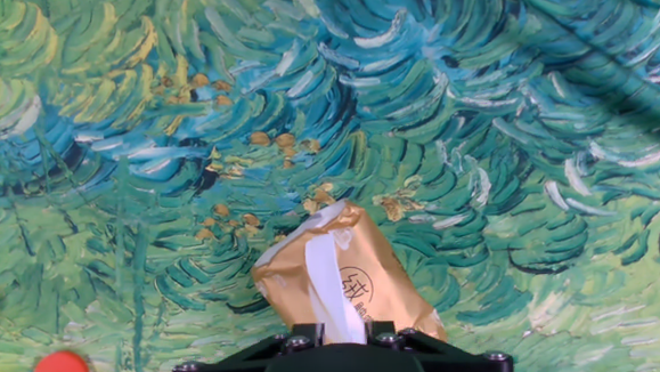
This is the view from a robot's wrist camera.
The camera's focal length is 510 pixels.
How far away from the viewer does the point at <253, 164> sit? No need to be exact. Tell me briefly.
Roughly 42 centimetres from the viewpoint.
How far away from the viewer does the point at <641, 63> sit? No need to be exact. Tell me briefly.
Roughly 43 centimetres from the viewpoint.
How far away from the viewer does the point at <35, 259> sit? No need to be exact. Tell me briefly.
Roughly 41 centimetres from the viewpoint.
